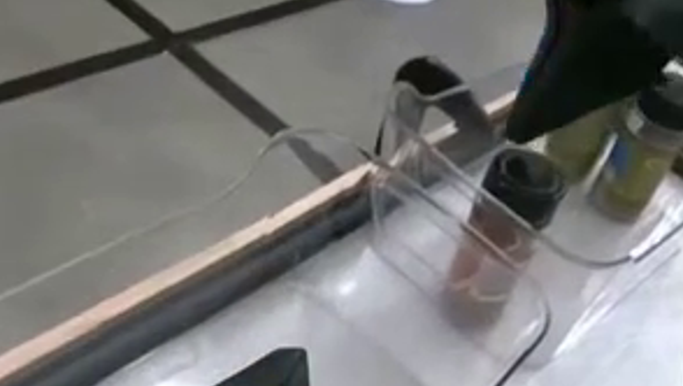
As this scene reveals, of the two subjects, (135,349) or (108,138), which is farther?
(108,138)

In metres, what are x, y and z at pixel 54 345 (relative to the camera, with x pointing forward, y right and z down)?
(0.390, -0.141, 0.077)

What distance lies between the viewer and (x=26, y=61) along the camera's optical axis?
6.726 ft

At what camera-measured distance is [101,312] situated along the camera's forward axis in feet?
1.349

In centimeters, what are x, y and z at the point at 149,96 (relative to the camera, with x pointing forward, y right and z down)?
(203.0, -48.1, -24.2)

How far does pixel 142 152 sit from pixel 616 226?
4.840 ft

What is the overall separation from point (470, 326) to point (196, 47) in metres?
1.915

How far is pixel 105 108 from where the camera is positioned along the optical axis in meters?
1.957

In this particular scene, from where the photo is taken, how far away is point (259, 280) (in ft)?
1.493

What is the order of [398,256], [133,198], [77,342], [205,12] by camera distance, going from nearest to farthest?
[77,342], [398,256], [133,198], [205,12]

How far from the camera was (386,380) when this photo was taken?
418mm

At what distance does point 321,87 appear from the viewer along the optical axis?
2.205 m

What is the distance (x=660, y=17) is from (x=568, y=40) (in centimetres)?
7.7

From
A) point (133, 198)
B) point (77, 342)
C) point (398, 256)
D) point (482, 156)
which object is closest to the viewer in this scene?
point (77, 342)

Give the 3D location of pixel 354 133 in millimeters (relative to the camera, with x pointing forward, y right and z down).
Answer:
(2064, 41, -156)

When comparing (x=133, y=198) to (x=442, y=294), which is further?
(x=133, y=198)

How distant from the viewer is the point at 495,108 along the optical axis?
59.5 cm

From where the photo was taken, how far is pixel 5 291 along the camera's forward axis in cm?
148.8

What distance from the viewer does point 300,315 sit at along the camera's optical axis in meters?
0.444

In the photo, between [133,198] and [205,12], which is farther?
[205,12]

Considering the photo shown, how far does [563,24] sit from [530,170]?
9.6 cm

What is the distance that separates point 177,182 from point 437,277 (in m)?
1.401

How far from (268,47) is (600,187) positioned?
1850mm
